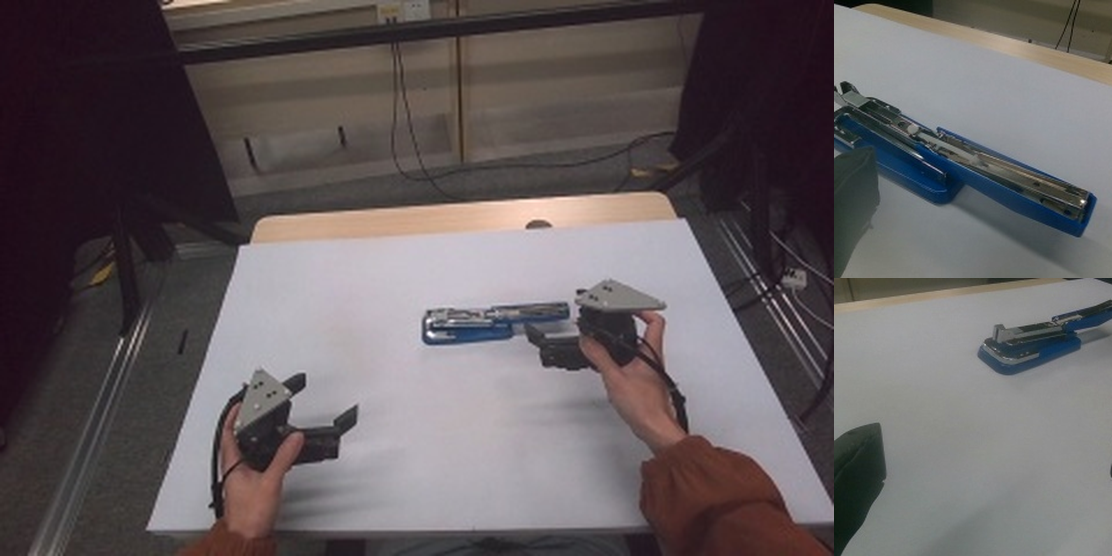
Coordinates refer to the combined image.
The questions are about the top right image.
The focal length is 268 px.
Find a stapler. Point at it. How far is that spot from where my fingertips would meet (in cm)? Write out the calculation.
Where the fingertips would meet: at (995, 159), depth: about 11.2 cm
Stapler: at (955, 162), depth: about 16.8 cm
Forward = object depth - fingertip depth = 16.8 - 11.2 = 5.6 cm
Right of the fingertips: about -2.1 cm
Down from the fingertips: about 0.7 cm
Distance = sqrt(forward^2 + right^2 + down^2) = sqrt(5.6^2 + (-2.1)^2 + 0.7^2) = 6.0 cm
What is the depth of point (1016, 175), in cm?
15.7
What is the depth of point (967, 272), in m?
0.15
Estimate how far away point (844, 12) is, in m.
0.46
